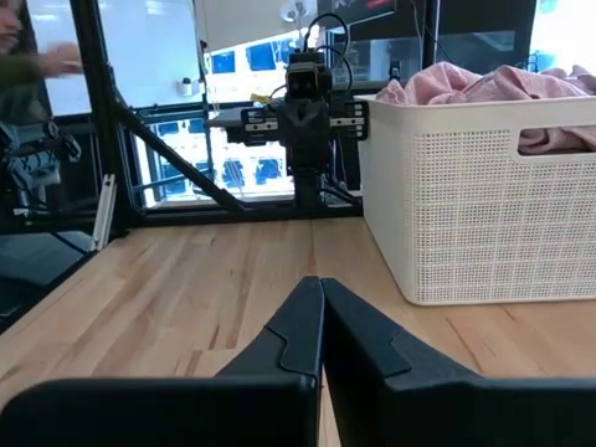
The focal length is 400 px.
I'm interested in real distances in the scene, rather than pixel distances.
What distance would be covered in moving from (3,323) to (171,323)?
20.9cm

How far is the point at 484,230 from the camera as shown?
40.5 cm

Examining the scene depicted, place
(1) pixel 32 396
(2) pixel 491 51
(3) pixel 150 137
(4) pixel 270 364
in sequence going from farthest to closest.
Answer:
(2) pixel 491 51, (3) pixel 150 137, (4) pixel 270 364, (1) pixel 32 396

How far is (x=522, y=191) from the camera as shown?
38.6 centimetres

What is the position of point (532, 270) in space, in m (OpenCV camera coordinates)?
(0.238, 0.048, 0.418)

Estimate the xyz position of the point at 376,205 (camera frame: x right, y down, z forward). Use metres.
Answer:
(0.113, -0.026, 0.587)

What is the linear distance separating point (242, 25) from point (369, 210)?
330.6cm

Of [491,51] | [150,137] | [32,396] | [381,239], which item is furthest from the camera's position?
[491,51]

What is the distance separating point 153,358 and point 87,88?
541 millimetres

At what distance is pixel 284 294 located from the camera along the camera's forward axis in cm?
50.1

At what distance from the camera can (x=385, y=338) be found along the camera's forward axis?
0.235 ft

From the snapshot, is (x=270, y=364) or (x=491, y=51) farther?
(x=491, y=51)

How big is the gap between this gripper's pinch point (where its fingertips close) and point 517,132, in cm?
33.0

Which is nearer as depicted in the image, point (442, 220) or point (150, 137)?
point (442, 220)

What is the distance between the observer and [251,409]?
35 millimetres

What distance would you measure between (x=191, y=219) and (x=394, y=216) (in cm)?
46.2

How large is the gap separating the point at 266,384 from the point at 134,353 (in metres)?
0.414

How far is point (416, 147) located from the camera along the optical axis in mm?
377

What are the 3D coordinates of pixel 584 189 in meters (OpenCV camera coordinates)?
(0.265, -0.032, 0.381)

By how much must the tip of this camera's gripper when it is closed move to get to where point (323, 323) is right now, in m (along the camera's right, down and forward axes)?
(-0.001, 0.002, -0.026)

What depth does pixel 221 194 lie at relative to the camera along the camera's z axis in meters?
0.785

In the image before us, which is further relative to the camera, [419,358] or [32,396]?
[419,358]

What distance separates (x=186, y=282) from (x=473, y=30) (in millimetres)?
3494

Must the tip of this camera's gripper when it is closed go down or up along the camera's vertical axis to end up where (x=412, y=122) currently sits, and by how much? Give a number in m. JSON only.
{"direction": "up", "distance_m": 0.110}

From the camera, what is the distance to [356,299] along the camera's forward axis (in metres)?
0.091

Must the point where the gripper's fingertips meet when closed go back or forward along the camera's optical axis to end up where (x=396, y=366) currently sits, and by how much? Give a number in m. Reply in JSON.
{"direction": "back", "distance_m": 0.047}

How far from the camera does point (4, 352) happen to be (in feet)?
1.341
